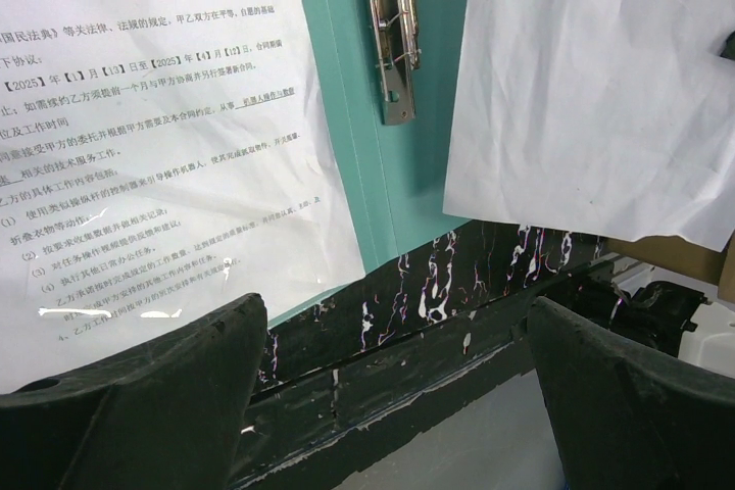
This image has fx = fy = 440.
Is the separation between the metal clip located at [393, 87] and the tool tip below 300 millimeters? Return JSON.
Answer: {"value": true}
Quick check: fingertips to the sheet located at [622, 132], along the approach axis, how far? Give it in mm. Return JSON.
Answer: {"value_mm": 159}
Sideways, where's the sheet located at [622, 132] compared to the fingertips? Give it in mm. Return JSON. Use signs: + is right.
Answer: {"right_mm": 145}
